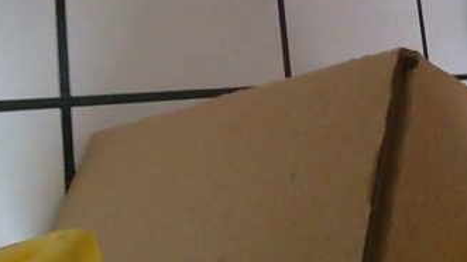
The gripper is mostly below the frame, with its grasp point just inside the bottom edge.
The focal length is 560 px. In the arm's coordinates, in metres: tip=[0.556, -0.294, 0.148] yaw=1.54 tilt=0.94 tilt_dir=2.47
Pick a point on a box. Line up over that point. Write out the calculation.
Box: pixel (325, 228)
Spot straight below the gripper: (313, 255)
Gap right in the picture ≈ -0.004 m
Gap up in the picture ≈ 0.005 m
Picture right, in the arm's axes = (cos(yaw), sin(yaw)) = (cos(1.54), sin(1.54)) = (0.031, 1.000)
Picture up, in the arm's axes = (-sin(yaw), cos(yaw)) = (-1.000, 0.031)
Move = gap right × picture right + gap up × picture up = -0.004 × (0.031, 1.000) + 0.005 × (-1.000, 0.031) = (-0.005, -0.004) m
Goal = tip + move = (0.556, -0.294) + (-0.005, -0.004) = (0.551, -0.298) m
Length of the move = √((-0.005)² + (-0.004)²) = 0.006 m
Lined up before moving (within 0.02 m)? 0.006 < 0.02, so yes
